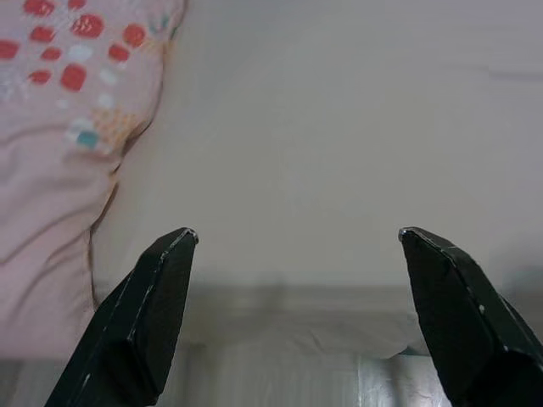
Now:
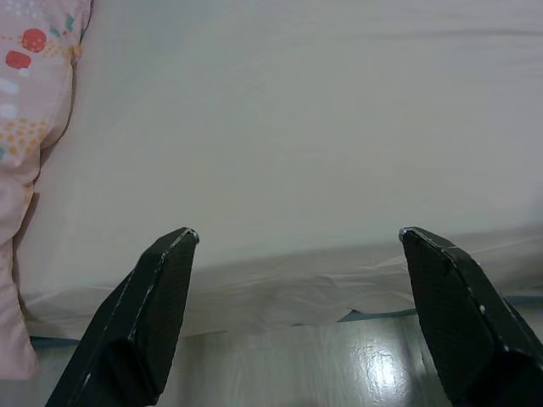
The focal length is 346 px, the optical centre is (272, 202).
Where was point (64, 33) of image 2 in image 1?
[160, 31]
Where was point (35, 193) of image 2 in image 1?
[116, 183]
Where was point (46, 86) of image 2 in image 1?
[139, 80]
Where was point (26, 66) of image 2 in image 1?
[125, 59]
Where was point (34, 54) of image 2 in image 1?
[133, 49]
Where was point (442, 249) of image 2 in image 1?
on the gripper
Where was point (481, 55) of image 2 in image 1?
out of view
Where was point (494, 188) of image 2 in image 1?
out of view
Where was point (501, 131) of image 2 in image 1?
out of view
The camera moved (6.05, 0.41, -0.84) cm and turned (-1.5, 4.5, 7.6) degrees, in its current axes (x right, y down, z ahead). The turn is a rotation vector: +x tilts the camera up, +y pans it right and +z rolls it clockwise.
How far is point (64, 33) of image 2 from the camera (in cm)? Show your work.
Same point in image 1: (160, 31)
Lens distortion: small
Corrected for the turn = (160, 31) rotated by (1.5, -4.5, -7.6) degrees = (104, 33)
Shift in x = 104 - 64 = 40 px
Pixels from centre = 104 - 272 = -168 px
Depth = (focal length * move right - pixels from centre * move ahead) / shift = (346 * 6.05 - (-168) * (-0.84)) / 40 = (2093.3 - 141.12) / 40 = 1952.18 / 40 = 48.8 cm
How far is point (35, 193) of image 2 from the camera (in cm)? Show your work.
Same point in image 1: (116, 183)
Lens distortion: small
Corrected for the turn = (116, 183) rotated by (1.5, -4.5, -7.6) degrees = (80, 197)
Shift in x = 80 - 35 = 45 px
Pixels from centre = 80 - 272 = -192 px
Depth = (focal length * move right - pixels from centre * move ahead) / shift = (346 * 6.05 - (-192) * (-0.84)) / 45 = (2093.3 - 161.28) / 45 = 1932.02 / 45 = 42.9 cm
